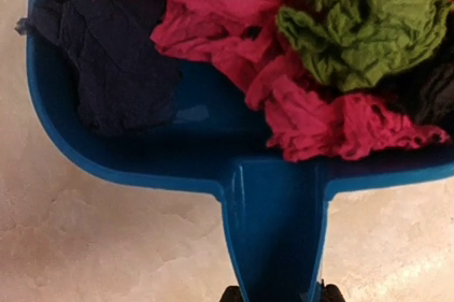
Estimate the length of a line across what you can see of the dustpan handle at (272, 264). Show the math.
Actual size ~ 1.8 cm
Edges: (232, 264), (320, 264)
Size in the image = 320 - 232 = 88 px
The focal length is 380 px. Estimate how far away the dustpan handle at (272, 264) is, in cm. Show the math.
Distance from the camera = focal length * actual size / size in the image = 380 * 1.8 / 88 = 7.8 cm
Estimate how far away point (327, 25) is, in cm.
6.4
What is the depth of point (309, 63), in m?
0.069
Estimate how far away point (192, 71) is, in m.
0.092
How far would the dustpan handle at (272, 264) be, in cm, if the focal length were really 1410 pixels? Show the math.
Distance from the camera = focal length * actual size / size in the image = 1410 * 1.8 / 88 = 28.8 cm
